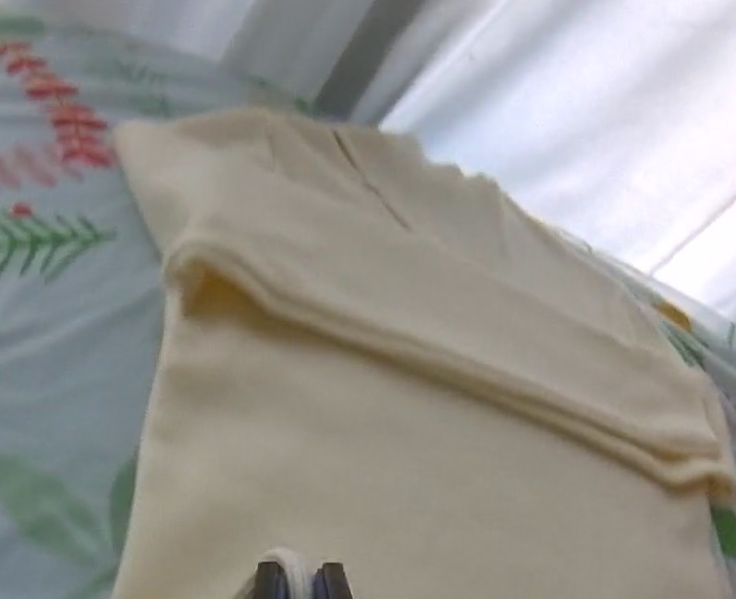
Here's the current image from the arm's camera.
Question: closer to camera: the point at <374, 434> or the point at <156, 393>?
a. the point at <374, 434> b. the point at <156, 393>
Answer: b. the point at <156, 393>

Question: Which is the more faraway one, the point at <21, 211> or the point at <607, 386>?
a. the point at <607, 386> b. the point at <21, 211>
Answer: a. the point at <607, 386>

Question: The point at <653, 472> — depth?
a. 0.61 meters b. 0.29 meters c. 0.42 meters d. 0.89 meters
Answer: c. 0.42 meters

